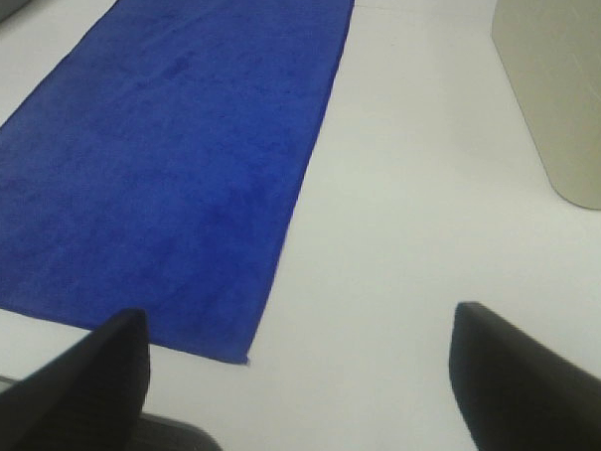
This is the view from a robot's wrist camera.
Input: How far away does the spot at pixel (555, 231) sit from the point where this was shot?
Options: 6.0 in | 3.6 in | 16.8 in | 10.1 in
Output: 16.8 in
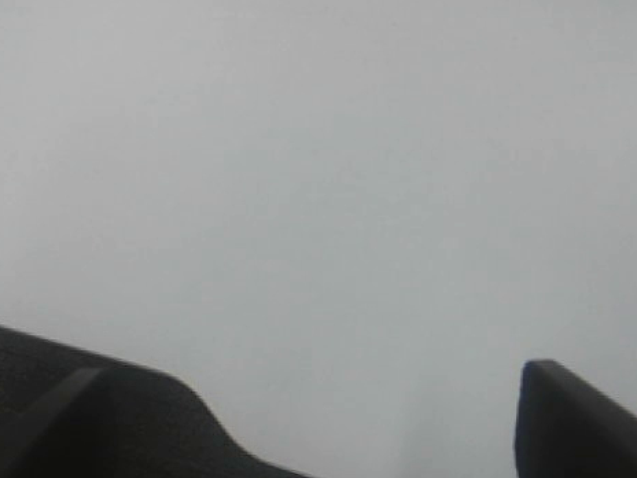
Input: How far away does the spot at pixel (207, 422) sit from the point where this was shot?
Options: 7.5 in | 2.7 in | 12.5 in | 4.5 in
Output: 12.5 in
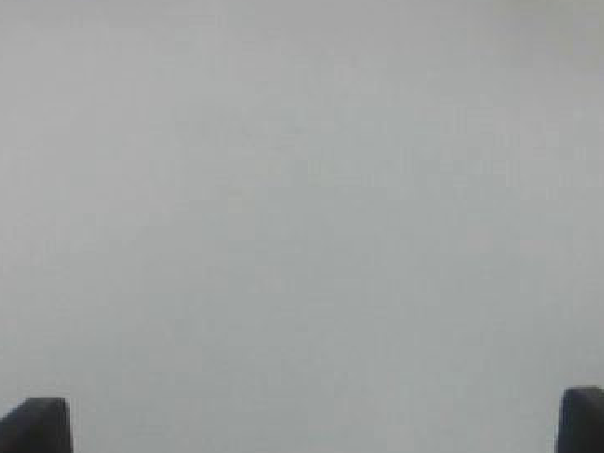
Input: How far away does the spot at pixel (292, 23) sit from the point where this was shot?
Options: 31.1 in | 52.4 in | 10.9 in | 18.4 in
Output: 18.4 in
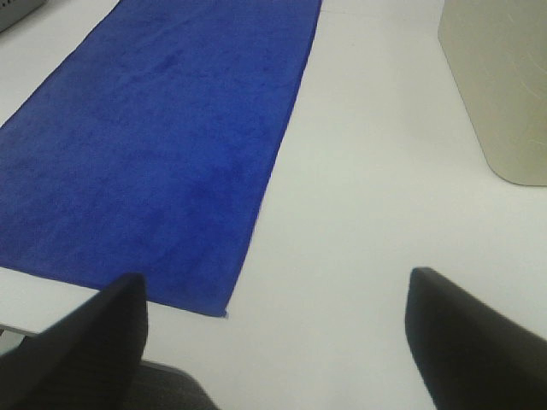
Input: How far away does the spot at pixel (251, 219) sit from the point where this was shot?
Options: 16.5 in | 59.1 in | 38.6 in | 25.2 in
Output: 16.5 in
